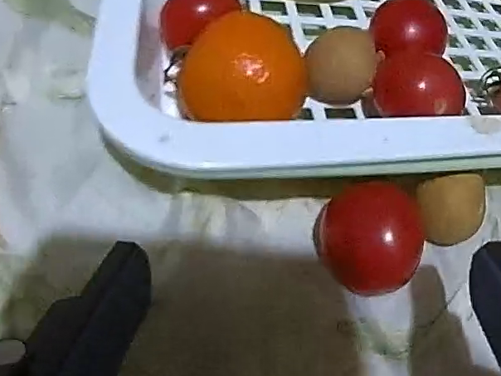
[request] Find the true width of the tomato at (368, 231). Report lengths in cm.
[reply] about 2.9 cm
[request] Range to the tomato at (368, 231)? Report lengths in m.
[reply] about 0.131 m
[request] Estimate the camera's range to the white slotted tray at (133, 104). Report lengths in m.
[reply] about 0.130 m
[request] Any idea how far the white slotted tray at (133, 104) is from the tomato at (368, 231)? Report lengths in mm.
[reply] about 70 mm
